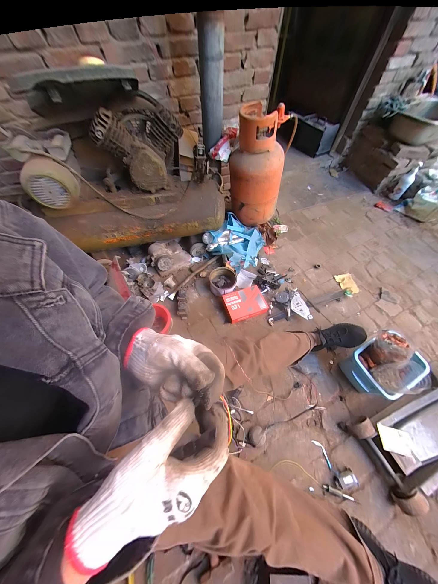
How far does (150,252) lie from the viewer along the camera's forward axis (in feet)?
3.60

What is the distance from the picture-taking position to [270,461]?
0.72 meters

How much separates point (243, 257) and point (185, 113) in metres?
0.78

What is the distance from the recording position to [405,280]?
1126 millimetres

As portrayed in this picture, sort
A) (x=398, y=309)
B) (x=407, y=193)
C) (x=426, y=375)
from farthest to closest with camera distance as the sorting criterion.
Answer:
(x=407, y=193) > (x=398, y=309) > (x=426, y=375)

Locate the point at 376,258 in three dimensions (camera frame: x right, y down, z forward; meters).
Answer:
(1.031, -0.223, 1.231)

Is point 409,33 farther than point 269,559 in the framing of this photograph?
Yes

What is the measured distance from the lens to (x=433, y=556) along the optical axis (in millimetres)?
571

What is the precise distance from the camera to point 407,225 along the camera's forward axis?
1.38 m

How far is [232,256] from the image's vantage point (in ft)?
3.66

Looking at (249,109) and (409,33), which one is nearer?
(249,109)

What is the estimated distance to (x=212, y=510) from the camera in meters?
0.41

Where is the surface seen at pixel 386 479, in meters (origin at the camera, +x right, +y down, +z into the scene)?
(0.596, 0.665, 0.665)

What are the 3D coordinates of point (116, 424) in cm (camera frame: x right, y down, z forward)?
(-12.4, 16.0, 22.7)

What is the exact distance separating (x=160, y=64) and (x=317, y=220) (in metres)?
1.25

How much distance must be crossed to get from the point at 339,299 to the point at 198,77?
1.22 metres

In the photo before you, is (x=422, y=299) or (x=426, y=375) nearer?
(x=426, y=375)

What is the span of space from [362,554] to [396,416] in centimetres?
42.7

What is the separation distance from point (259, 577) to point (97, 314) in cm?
92.9

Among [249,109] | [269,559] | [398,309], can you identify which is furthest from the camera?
[398,309]

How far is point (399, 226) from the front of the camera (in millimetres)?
1382

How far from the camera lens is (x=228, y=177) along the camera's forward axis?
1.40 m

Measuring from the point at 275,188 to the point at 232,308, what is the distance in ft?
2.38
